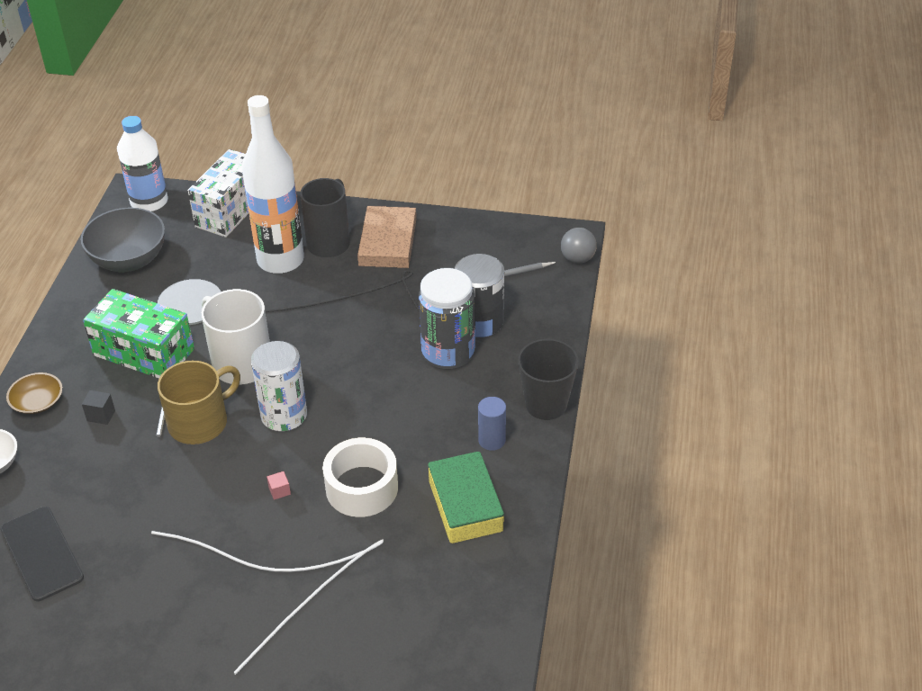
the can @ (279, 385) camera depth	1.84 metres
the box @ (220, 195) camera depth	2.17 metres
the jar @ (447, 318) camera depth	1.92 metres
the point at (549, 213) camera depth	3.33 metres
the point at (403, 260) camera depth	2.14 metres
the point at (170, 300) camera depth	2.10 metres
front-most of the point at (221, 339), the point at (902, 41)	the point at (221, 339)
